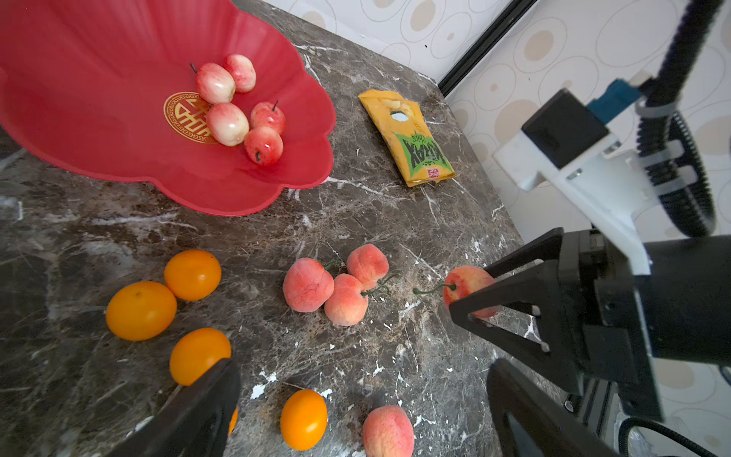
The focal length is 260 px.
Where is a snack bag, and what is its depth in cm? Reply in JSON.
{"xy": [422, 162], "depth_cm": 44.0}
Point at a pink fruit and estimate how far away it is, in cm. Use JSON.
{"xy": [308, 281], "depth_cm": 20.7}
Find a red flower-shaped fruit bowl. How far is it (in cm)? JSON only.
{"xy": [102, 107], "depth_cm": 20.4}
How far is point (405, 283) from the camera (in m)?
0.321
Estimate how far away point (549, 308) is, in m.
0.135
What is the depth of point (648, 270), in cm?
12.1
